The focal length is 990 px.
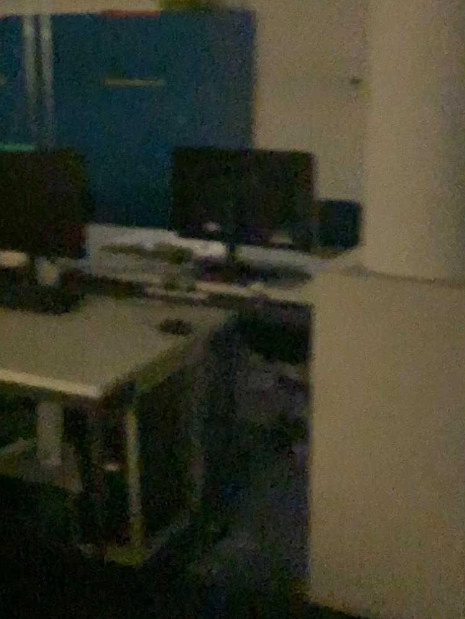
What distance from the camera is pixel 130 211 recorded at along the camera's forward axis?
483cm

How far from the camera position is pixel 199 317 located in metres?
3.10

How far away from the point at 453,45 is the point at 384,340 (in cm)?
77

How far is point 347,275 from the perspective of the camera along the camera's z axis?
8.76ft

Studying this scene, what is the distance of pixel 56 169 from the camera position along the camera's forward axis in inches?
127

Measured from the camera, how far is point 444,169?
8.38 feet

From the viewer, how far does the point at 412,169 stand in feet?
8.55

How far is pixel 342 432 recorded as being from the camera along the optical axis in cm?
270

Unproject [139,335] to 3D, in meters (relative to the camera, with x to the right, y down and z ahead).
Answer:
(-0.27, 0.08, 2.91)

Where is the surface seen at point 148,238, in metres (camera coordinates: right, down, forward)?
(-0.34, -0.29, 4.03)

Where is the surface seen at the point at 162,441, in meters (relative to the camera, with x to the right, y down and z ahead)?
(-0.21, 0.39, 3.00)

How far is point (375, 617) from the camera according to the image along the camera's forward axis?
112 inches

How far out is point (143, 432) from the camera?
2.99 metres
